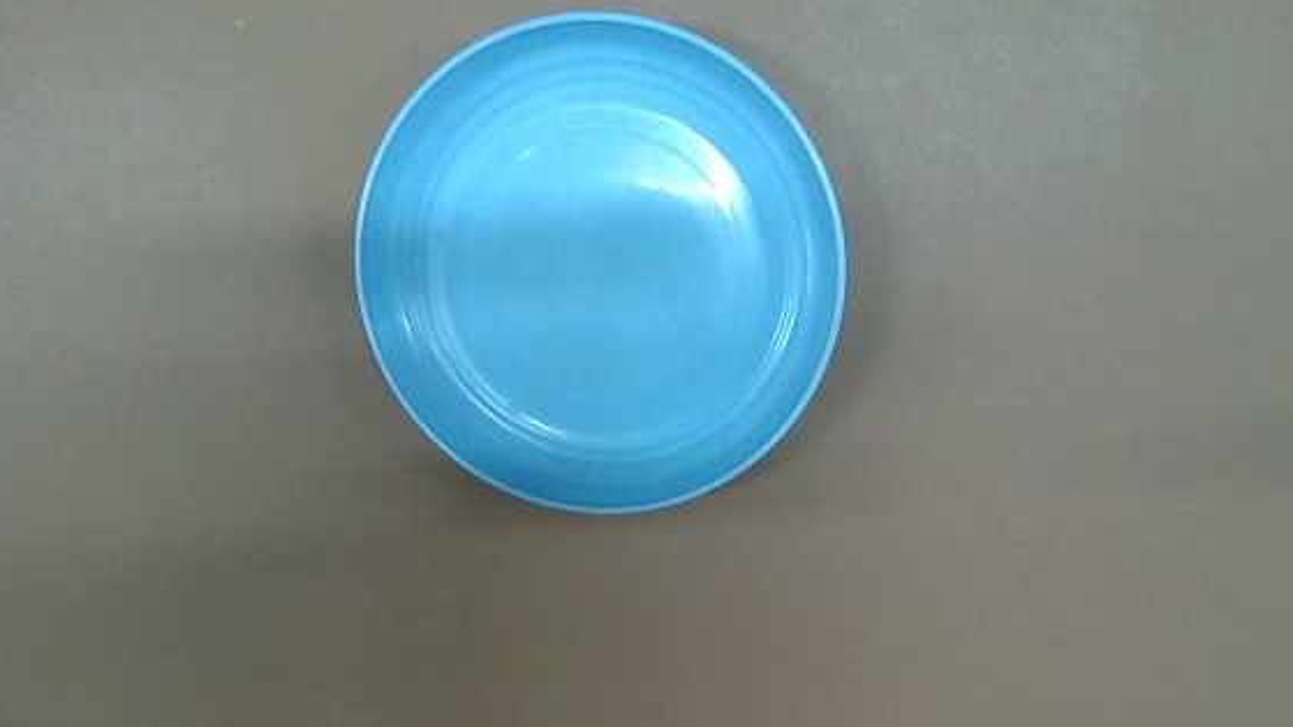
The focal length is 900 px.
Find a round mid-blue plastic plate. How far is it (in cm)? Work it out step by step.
Pixel: (602, 258)
Edge pixels: (601, 15), (601, 510)
Size in pixels = 510 - 15 = 495 px
Actual size: about 19.5 cm
Distance from the camera = focal length * actual size / size in pixels = 900 * 19.5 / 495 = 35.5 cm
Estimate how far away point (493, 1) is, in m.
0.350
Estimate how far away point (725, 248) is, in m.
0.369
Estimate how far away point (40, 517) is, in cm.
43.1
